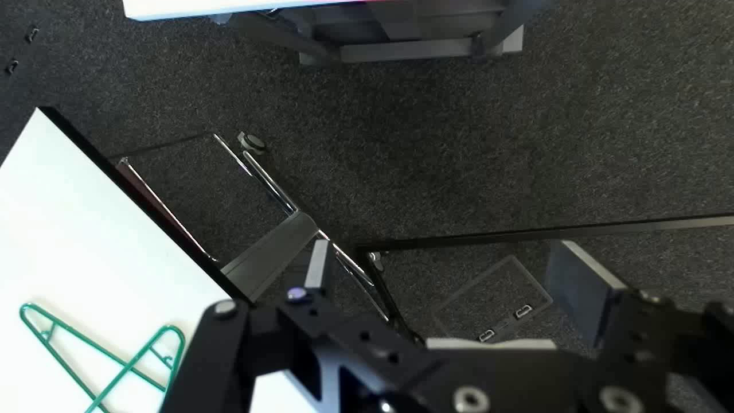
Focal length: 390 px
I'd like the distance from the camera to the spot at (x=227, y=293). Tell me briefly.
Around 57.2 cm.

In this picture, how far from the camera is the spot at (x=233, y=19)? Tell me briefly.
Depth: 60.0 cm.

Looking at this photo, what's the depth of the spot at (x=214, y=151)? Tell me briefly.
Maybe 131.8 cm.

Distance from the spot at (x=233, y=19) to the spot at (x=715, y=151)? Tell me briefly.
About 125.3 cm.

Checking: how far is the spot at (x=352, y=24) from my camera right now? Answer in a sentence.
It's 106.2 cm away.

